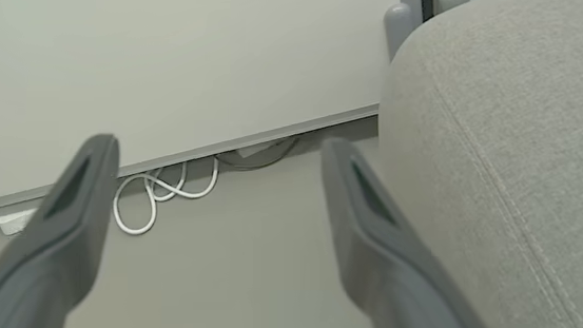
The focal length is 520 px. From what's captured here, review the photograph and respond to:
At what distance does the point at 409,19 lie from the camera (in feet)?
2.512

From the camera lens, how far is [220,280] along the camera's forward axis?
744mm

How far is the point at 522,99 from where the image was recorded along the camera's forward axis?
35.0 centimetres

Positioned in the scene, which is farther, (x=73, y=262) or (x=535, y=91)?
(x=535, y=91)

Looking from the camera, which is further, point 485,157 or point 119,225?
point 119,225

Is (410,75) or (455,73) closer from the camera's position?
(455,73)

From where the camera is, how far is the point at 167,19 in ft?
2.348

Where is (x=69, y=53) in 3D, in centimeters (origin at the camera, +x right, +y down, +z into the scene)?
(-33.2, -16.5, 72.7)

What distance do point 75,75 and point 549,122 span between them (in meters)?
0.653

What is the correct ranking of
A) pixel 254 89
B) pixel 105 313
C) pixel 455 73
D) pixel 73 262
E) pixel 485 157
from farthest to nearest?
pixel 254 89 > pixel 105 313 > pixel 455 73 > pixel 485 157 > pixel 73 262

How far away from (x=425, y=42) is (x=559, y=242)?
245 millimetres

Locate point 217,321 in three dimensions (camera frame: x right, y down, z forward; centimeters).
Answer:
(-9.9, 20.7, 69.2)

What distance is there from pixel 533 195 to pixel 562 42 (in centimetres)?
14.1

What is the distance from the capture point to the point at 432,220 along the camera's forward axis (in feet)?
1.240

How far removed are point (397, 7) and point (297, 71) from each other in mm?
171

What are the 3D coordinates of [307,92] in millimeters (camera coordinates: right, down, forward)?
(23, -115, 825)

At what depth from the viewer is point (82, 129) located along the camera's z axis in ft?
2.652

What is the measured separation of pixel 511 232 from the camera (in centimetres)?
29.8

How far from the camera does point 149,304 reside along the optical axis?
2.410 ft

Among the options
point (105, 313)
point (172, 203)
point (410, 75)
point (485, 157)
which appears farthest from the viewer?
point (172, 203)

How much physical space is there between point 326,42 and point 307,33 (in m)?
0.034

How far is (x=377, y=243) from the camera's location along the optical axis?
81mm
